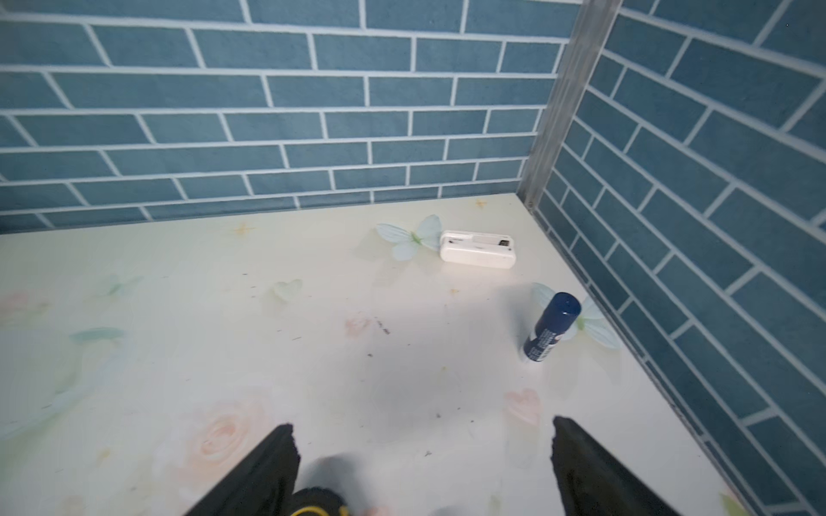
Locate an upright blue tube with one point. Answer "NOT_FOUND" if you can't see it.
(551, 329)
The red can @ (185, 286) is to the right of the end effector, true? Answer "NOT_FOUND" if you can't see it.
NOT_FOUND
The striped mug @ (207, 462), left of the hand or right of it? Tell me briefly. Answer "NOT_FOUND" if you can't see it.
NOT_FOUND
